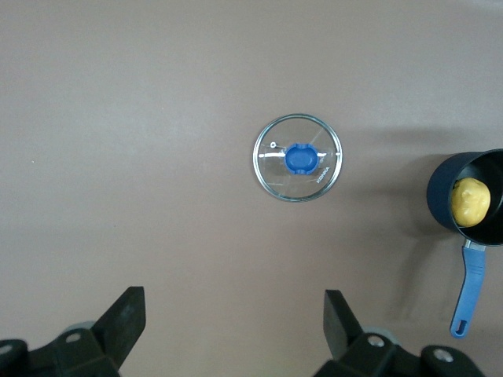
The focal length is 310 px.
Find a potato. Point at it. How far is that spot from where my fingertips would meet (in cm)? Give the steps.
Where the fingertips would meet: pixel (234, 306), depth ≈ 16.4 cm
Potato: pixel (470, 201), depth ≈ 55.1 cm
Ahead = object depth − fingertip depth = 55.1 − 16.4 = 38.7 cm
Right of the fingertips ≈ 40.5 cm
Down from the fingertips ≈ -4.5 cm
Distance = √(ahead² + right² + down²) = √(38.7² + 40.5² + (-4.5)²) = 56.2 cm
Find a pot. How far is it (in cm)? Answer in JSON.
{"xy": [440, 196], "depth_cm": 54.7}
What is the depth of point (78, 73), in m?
0.585
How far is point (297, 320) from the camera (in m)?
0.636
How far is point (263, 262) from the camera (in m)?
0.623
